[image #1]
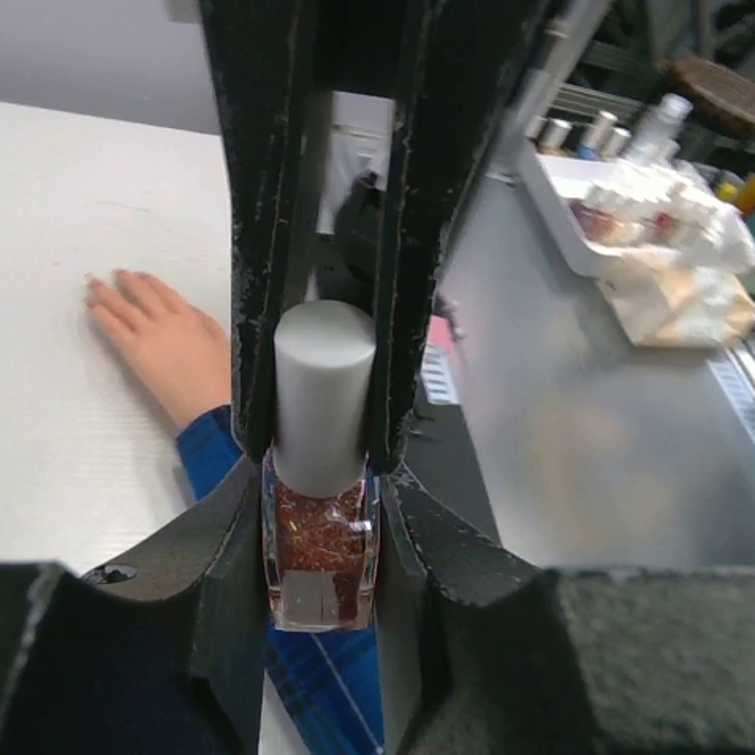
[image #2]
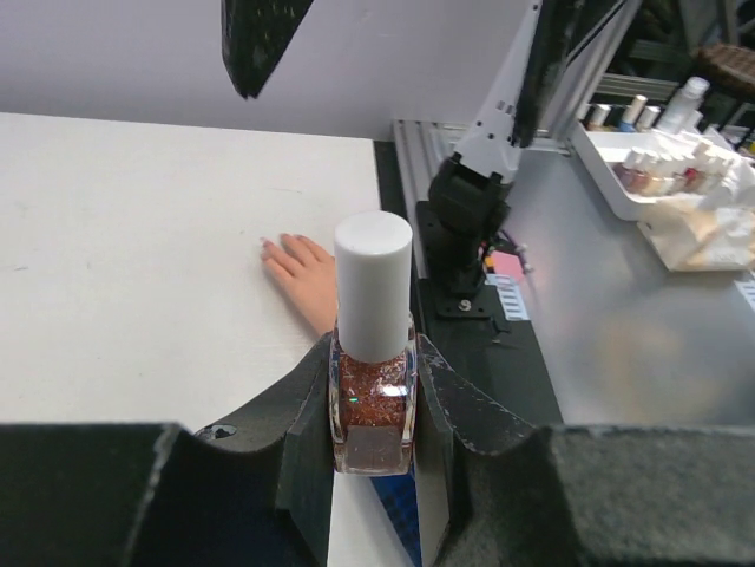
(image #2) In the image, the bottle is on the right.
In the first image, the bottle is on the right.
